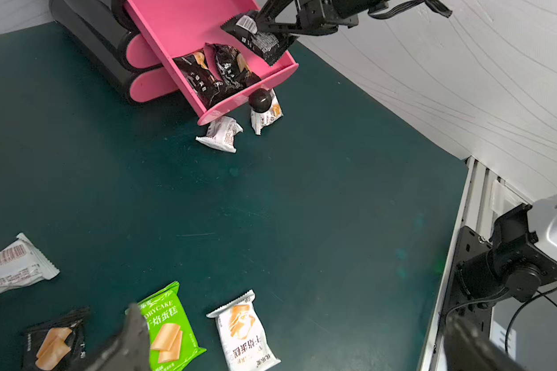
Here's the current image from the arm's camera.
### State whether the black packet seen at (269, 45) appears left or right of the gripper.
left

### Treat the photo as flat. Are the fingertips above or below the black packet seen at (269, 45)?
below

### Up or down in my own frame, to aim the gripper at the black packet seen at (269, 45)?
up

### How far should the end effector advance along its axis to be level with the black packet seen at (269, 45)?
12.1 in

